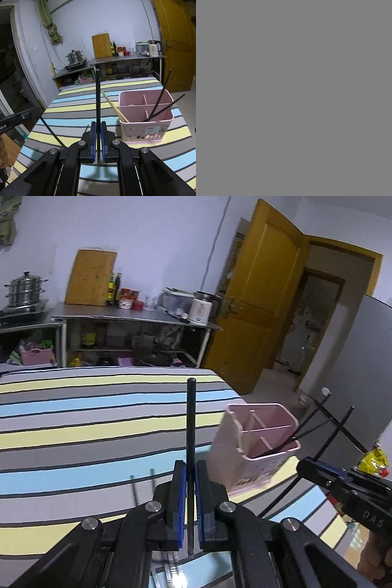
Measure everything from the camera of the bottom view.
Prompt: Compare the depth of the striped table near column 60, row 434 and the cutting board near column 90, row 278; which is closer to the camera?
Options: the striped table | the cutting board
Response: the striped table

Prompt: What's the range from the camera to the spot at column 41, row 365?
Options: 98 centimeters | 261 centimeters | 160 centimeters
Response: 98 centimeters

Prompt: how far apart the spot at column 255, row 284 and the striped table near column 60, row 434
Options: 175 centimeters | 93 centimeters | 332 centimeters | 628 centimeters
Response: 175 centimeters

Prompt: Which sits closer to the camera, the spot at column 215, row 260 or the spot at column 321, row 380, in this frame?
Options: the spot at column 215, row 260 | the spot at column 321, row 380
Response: the spot at column 215, row 260

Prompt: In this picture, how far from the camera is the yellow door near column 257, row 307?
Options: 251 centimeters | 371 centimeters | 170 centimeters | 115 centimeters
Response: 170 centimeters

